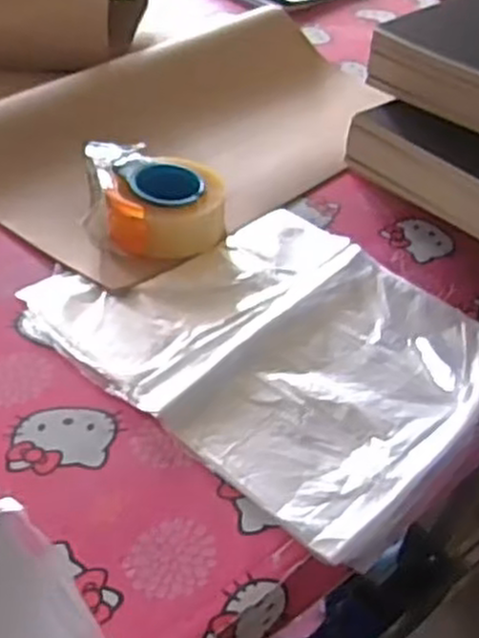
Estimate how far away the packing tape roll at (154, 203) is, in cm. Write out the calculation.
Endpoints: (93, 203), (224, 203)
True span ≈ 14.4 cm
Span in pixels = 224 - 93 = 131 px
Focal length ≈ 750 px
Depth = focal length × true span / span in pixels = 750 × 14.4 / 131 = 82.4 cm
